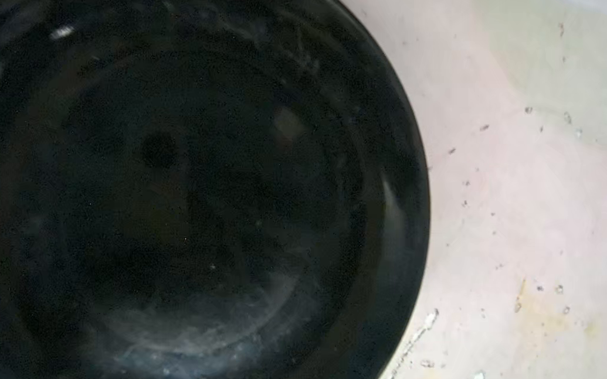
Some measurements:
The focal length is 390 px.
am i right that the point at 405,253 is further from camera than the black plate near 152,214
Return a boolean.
true
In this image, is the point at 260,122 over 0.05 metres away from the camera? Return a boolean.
true
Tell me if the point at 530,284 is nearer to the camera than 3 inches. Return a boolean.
false
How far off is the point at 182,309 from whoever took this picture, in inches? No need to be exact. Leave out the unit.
5
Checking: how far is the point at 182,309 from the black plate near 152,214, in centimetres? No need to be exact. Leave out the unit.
3
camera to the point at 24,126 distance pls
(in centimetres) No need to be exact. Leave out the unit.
10
